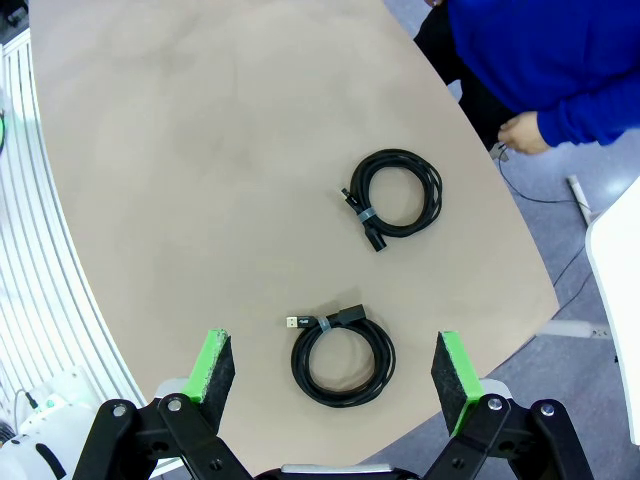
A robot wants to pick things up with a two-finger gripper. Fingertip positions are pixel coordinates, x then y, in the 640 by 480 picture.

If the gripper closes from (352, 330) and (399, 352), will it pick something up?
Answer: No

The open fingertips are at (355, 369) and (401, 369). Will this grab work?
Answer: Yes

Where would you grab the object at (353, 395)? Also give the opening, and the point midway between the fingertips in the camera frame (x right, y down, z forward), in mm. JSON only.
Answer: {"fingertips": [[355, 342], [377, 316]], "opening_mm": 43, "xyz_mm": [56, 101, 443]}

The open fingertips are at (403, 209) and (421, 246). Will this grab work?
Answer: Yes

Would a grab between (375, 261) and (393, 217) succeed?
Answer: Yes

